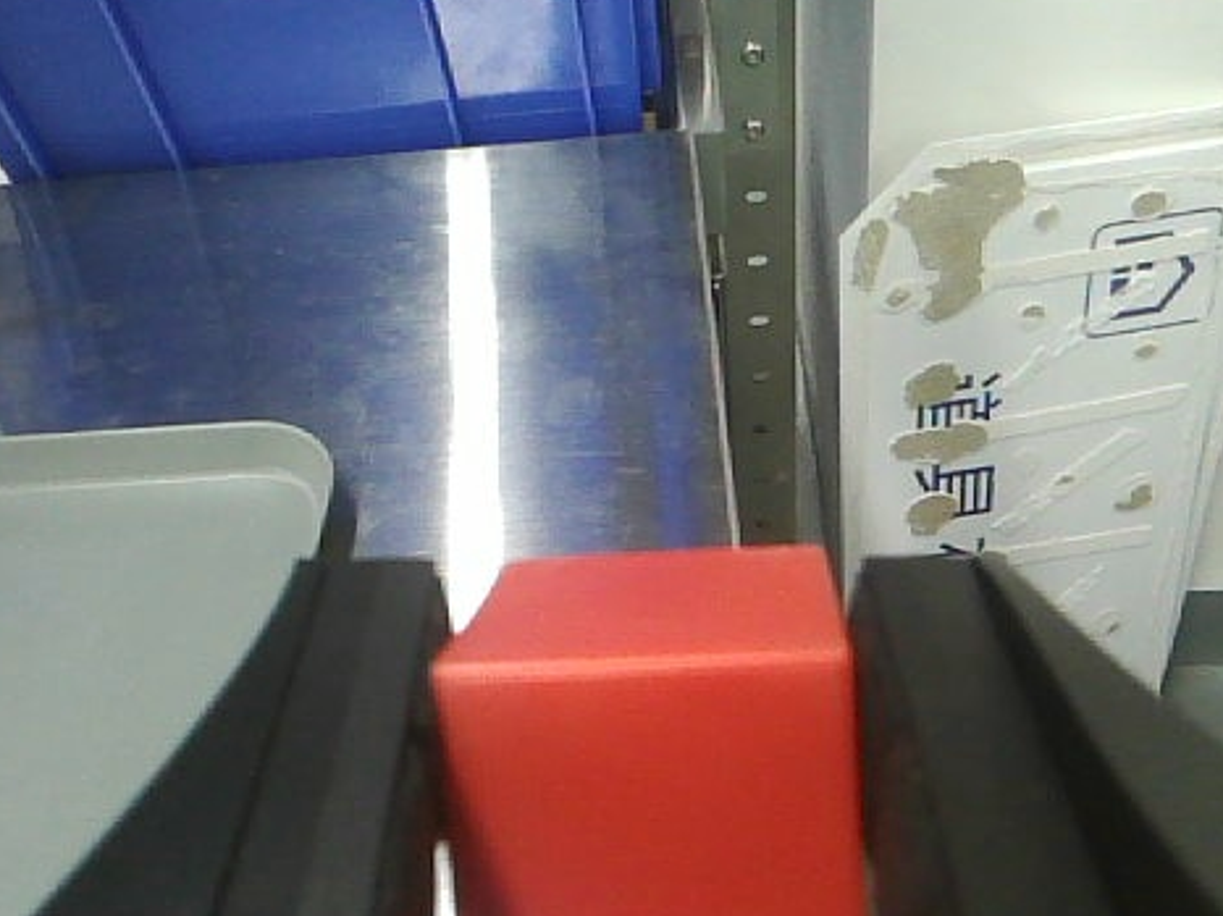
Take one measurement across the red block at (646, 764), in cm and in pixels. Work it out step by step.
True size ≈ 3.2 cm
Opposite edges: (445, 774), (862, 754)
Apparent size = √((862 - 445)² + (774 - 754)²) = 417 px
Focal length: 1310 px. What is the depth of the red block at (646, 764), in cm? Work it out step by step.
Depth = focal length · true size / apparent size = 1310 · 3.2 / 417 = 10.1 cm
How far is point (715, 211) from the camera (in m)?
0.656
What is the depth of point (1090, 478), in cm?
101.1
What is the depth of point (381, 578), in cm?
10.8
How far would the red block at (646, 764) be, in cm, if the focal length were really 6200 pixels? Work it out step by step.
Depth = focal length · true size / apparent size = 6200 · 3.2 / 417 = 47.6 cm
